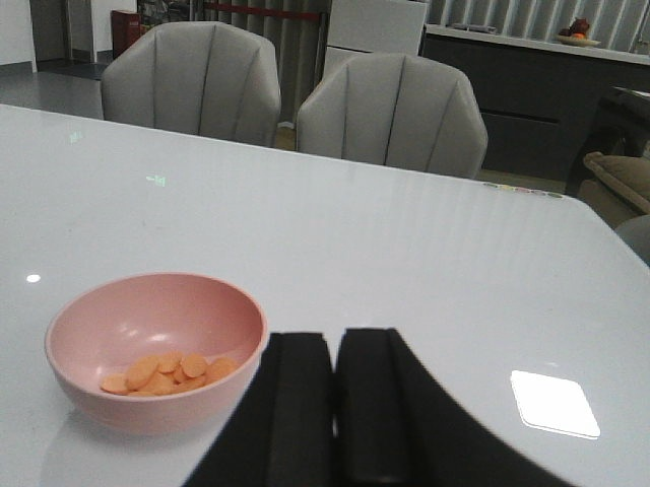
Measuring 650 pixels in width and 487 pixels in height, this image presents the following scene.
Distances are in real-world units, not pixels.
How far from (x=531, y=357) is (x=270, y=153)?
58.6 centimetres

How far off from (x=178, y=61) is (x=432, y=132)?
2.287 feet

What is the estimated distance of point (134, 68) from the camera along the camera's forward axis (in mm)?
1300

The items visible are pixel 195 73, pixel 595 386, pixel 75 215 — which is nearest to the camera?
pixel 595 386

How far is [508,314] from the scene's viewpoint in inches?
19.85

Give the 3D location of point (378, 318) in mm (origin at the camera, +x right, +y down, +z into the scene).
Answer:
(53, 81, 468)

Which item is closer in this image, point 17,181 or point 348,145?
point 17,181

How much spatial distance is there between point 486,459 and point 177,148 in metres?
0.844

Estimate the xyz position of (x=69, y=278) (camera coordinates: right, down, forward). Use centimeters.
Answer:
(-23.3, 4.3, 46.5)

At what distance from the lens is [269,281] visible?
0.504 metres

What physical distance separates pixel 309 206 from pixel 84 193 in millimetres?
290

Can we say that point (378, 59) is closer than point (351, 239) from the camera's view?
No

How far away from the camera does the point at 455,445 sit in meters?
0.076

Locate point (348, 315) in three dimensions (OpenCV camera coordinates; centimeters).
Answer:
(2.5, 7.8, 46.7)

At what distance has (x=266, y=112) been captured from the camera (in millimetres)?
1259

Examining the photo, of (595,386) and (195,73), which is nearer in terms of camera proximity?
(595,386)

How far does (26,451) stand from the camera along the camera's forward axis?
0.971 feet

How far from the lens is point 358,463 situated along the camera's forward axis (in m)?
0.080

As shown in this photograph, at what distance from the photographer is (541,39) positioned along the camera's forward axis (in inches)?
127.16

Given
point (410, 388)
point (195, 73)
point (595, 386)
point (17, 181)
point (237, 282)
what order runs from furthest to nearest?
1. point (195, 73)
2. point (17, 181)
3. point (237, 282)
4. point (595, 386)
5. point (410, 388)

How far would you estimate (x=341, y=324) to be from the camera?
45.3 cm

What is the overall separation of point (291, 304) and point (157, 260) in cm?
15.2

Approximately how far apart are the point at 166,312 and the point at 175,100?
43.44 inches
